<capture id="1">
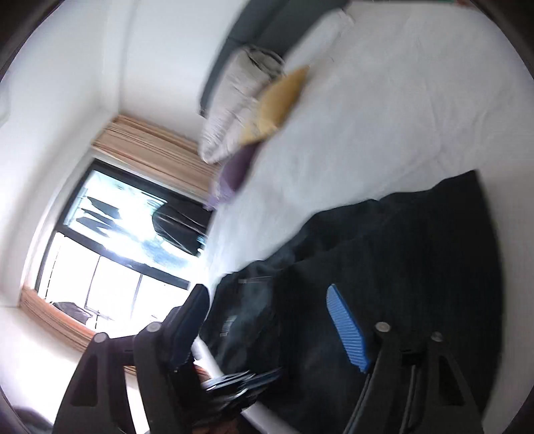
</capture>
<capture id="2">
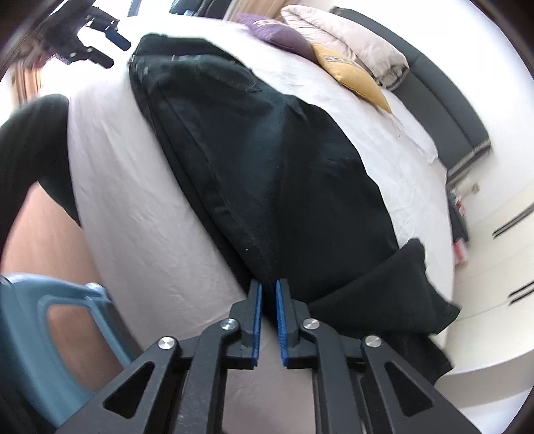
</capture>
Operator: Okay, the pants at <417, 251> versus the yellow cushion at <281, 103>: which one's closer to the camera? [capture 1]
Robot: The pants, I think.
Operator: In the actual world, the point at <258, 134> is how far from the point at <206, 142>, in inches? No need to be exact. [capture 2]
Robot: Around 2 inches.
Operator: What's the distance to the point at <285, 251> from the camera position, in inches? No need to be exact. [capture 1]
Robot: I'd say 11 inches.
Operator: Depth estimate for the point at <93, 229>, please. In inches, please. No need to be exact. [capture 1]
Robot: Roughly 93 inches from the viewpoint.
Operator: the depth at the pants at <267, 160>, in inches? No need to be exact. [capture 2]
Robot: Somewhere near 7 inches.
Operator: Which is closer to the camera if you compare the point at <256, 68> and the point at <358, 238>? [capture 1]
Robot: the point at <358, 238>
